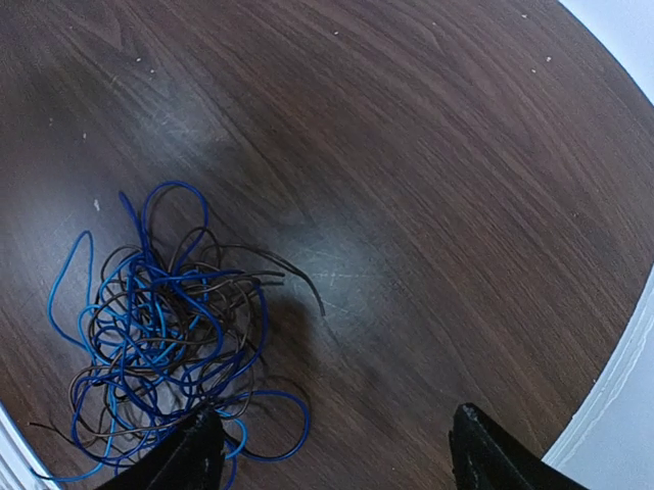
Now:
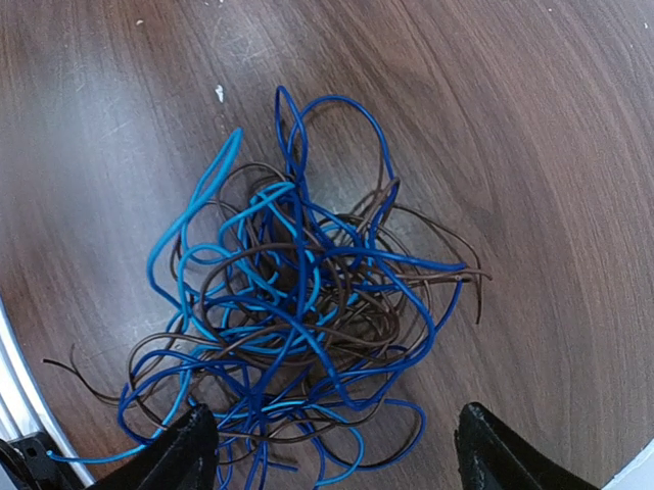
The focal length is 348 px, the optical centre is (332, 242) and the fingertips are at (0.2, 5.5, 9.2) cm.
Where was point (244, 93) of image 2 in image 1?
[111, 200]
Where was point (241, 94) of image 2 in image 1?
[109, 201]
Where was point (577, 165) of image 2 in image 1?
[384, 154]
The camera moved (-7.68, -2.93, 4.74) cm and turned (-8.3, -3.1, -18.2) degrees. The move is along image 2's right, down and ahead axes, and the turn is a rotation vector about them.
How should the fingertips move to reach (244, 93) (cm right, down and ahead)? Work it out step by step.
In image 1: (111, 200)
Lens distortion: too large to triangulate
Depth: about 15.4 cm
Right of the camera: about -4.2 cm
Down from the camera: about -7.2 cm
Offset = (right, down, depth) - fingertips = (-4.2, -7.2, 15.4) - (0.2, 5.5, 9.2) = (-4.4, -12.7, 6.2) cm
Between the fingers? no
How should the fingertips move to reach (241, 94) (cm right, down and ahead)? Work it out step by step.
In image 1: (109, 201)
Lens distortion: too large to triangulate
Depth: about 15.4 cm
Right of the camera: about -4.4 cm
Down from the camera: about -7.2 cm
Offset = (right, down, depth) - fingertips = (-4.4, -7.2, 15.4) - (0.2, 5.5, 9.2) = (-4.6, -12.7, 6.2) cm
Between the fingers? no
